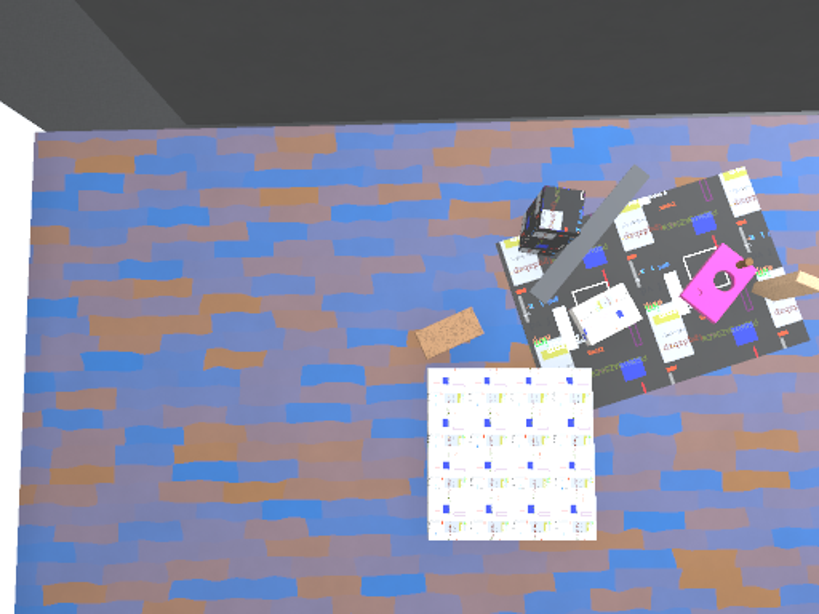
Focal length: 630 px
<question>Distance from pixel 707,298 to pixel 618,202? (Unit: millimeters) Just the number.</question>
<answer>175</answer>
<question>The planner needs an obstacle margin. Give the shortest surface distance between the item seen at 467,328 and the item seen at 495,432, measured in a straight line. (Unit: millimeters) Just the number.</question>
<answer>12</answer>
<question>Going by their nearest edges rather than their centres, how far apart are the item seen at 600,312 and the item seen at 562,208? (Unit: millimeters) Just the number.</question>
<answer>74</answer>
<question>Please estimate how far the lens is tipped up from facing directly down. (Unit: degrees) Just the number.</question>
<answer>6</answer>
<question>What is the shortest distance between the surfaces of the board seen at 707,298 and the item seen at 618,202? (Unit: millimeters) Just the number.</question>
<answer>131</answer>
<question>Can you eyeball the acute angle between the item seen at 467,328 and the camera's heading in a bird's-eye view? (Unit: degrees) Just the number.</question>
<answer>66</answer>
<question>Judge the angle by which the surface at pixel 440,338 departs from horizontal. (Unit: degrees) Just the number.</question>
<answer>0</answer>
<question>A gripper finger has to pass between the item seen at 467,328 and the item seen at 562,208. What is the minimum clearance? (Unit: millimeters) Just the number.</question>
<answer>101</answer>
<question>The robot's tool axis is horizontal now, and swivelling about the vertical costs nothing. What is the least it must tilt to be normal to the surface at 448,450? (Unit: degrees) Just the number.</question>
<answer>90</answer>
